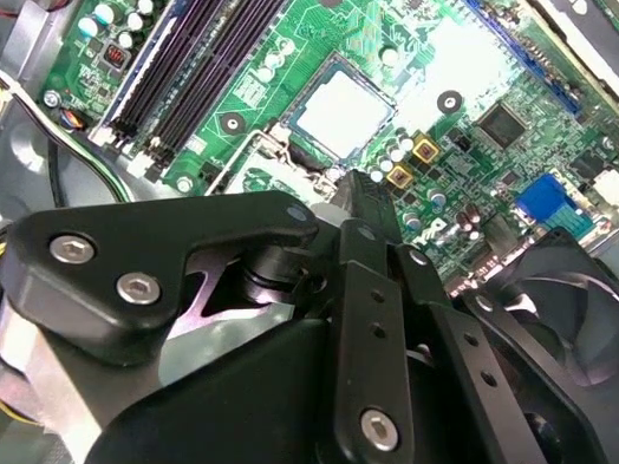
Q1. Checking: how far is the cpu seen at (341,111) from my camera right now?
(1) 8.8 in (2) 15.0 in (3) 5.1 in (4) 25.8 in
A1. (1)

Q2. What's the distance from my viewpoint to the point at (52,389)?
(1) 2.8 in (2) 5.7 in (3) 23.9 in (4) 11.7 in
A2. (1)

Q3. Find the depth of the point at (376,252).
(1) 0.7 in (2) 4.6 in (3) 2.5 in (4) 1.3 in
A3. (2)

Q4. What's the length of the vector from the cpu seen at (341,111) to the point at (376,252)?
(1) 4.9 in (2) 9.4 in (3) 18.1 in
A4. (1)

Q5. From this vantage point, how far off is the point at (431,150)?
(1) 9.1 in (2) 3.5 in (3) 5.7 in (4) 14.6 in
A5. (1)

